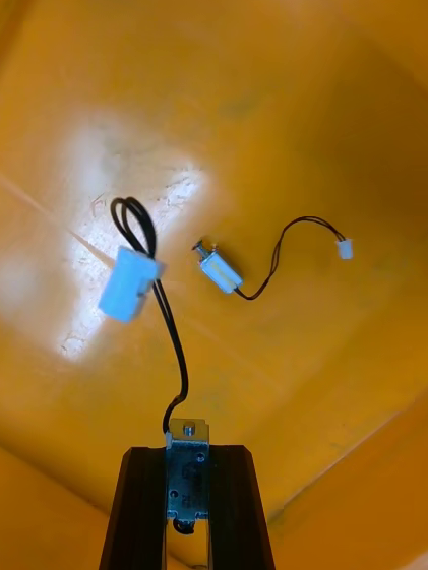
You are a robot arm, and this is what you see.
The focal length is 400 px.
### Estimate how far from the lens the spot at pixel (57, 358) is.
approx. 8.9 in

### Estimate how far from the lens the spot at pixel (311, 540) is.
approx. 8.8 in

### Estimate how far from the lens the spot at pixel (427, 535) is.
approx. 6.9 in

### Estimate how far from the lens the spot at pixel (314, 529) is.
approx. 8.9 in

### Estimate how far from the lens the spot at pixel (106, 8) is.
approx. 6.4 in

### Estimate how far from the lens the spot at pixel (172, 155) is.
approx. 7.2 in

